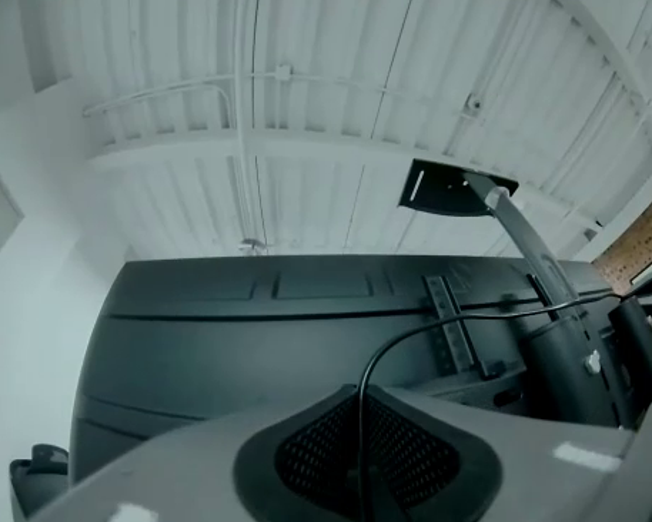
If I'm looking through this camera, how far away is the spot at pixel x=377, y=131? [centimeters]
127.5 centimeters
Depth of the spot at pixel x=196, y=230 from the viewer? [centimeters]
182.6 centimeters
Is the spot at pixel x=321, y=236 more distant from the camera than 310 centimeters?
no
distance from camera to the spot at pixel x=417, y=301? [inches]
10.3 inches
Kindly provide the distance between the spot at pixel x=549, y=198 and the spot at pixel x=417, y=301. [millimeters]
2530 millimeters
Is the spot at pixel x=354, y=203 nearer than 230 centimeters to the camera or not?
yes
